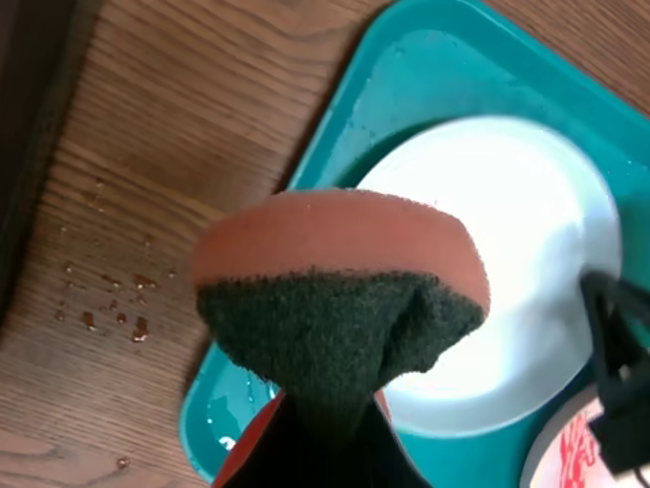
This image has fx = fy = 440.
I need to know if the surface at (313, 118) is closer than 16 centimeters to the camera. Return JSON.
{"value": false}
I need to know if the surface at (400, 121) is closer than 10 centimeters to the camera. Return JSON.
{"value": false}
I need to know if the surface at (463, 53) is closer than 19 centimeters to the camera. Return JSON.
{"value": false}
I need to know if the surface at (304, 54) is closer than 60 centimeters to the camera. Return JSON.
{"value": true}
I need to know if the surface at (85, 220) is closer than 60 centimeters to the camera. Return JSON.
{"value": true}
I need to know if the surface at (71, 267) is closer than 30 centimeters to the camera. Return JSON.
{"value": true}
How far from the surface at (400, 121) is the surface at (313, 118)? Answer in centimetres. Return JSON.
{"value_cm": 4.8}
